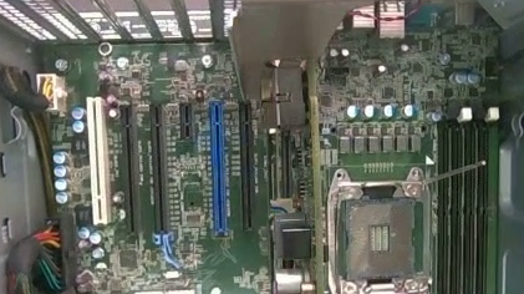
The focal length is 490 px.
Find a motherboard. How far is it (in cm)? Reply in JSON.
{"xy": [173, 168], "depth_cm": 34.6}
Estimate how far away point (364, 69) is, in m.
0.35
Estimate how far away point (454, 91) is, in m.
0.35
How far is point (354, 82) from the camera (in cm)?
34.9
